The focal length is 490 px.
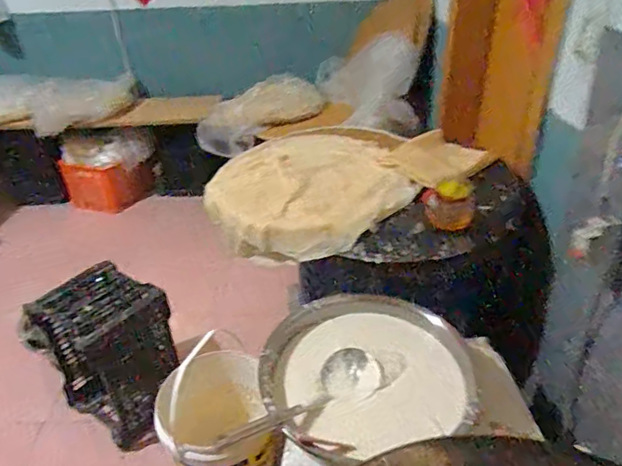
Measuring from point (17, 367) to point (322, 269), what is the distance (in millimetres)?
1294

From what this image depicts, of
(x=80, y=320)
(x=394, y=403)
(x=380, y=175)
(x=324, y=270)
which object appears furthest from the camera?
(x=80, y=320)

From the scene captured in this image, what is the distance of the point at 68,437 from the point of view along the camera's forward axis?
160.6 centimetres

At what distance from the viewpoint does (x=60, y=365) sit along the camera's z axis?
5.592ft

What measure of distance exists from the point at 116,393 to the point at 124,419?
0.095 metres

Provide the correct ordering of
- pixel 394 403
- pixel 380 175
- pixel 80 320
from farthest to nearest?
1. pixel 80 320
2. pixel 380 175
3. pixel 394 403

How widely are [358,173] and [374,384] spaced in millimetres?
546

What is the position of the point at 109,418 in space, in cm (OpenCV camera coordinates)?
(-66.6, 61.4, 160.2)

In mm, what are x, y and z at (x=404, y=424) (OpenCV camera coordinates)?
(160, 327, 829)

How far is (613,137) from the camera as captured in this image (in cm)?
80.2

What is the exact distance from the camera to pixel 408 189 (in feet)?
3.774

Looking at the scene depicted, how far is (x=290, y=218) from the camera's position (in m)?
1.108

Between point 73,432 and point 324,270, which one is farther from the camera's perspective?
point 73,432

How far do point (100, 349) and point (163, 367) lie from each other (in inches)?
8.98

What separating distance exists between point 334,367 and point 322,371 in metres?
0.023

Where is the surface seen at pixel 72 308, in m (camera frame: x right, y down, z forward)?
(-0.749, 0.238, 1.527)

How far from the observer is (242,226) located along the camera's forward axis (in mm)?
1152

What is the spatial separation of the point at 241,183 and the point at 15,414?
1.169 metres

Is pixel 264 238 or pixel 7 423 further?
pixel 7 423

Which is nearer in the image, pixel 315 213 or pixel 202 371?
pixel 315 213

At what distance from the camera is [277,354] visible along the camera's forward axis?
930 millimetres

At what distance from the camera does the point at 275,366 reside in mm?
906

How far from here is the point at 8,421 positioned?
165.1 centimetres
